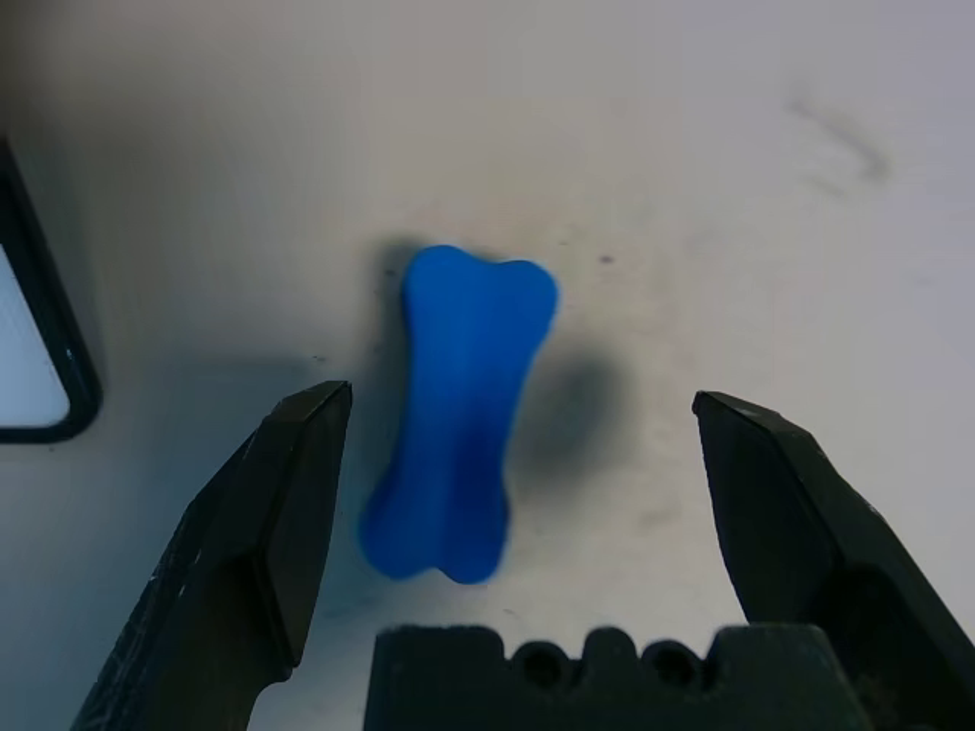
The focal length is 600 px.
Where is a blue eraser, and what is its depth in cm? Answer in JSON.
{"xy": [457, 410], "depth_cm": 13.5}
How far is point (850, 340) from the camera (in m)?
0.15
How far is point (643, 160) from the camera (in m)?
0.15
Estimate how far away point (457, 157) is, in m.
0.14
